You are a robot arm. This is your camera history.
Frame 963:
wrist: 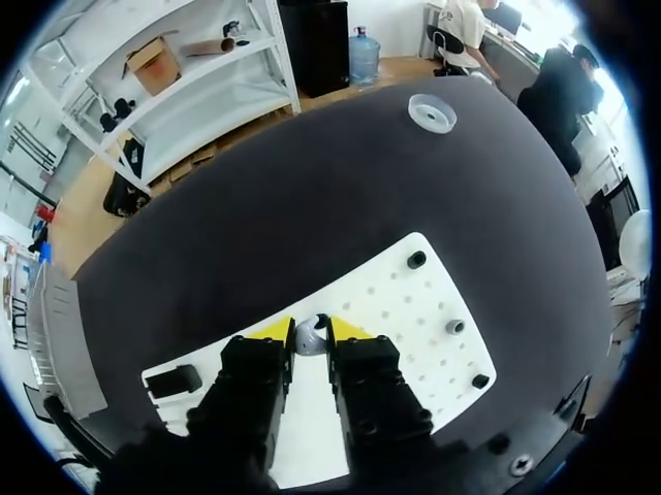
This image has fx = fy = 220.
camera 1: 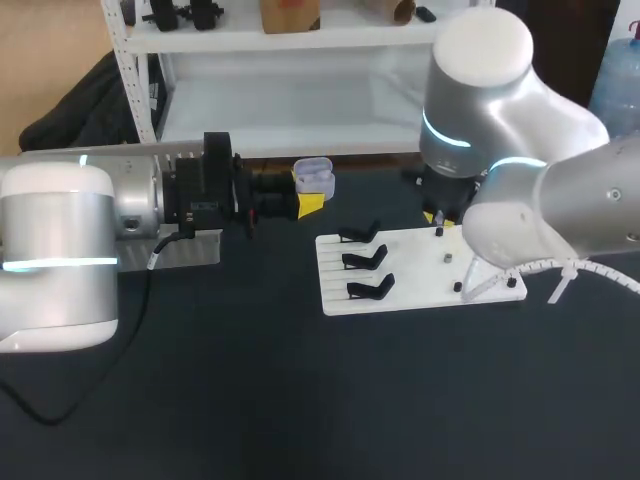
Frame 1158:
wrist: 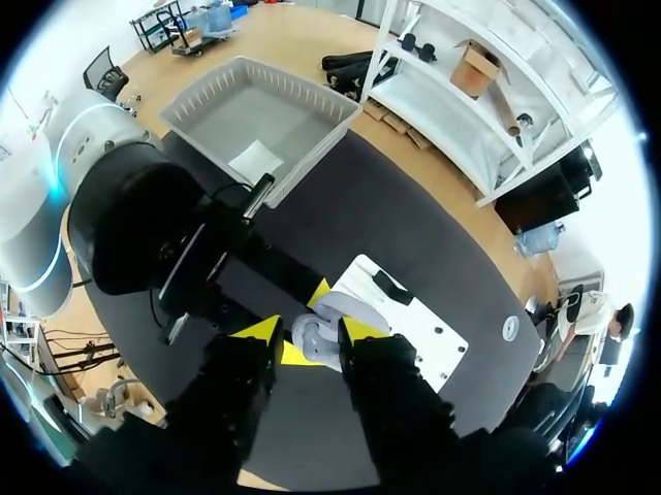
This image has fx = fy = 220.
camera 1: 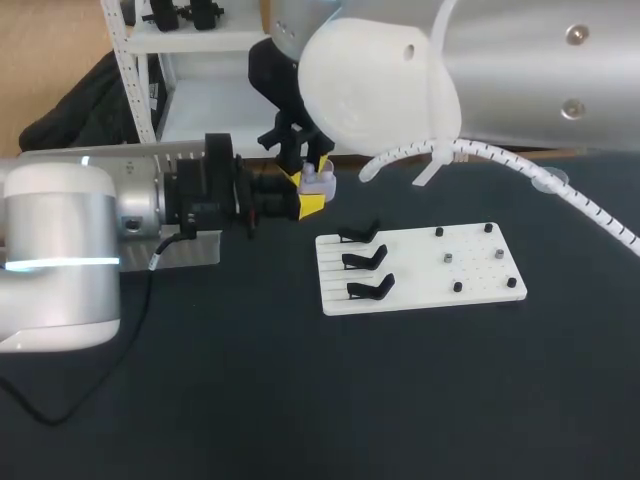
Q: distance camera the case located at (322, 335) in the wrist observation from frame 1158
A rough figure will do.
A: 0.12 meters
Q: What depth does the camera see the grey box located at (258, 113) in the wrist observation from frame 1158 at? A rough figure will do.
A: 0.40 meters
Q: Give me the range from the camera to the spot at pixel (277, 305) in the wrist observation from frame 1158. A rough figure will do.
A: 0.32 meters
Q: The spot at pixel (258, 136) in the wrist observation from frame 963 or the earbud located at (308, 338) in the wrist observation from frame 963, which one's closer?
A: the earbud located at (308, 338) in the wrist observation from frame 963
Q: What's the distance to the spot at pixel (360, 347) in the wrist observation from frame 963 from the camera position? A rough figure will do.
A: 0.08 meters
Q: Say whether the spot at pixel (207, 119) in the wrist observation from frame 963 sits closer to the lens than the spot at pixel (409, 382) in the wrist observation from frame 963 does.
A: no
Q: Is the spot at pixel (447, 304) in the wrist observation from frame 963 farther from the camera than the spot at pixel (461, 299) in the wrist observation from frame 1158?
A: no
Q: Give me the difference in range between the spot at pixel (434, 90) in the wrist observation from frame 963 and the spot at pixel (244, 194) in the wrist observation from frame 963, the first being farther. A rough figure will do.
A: 0.03 meters
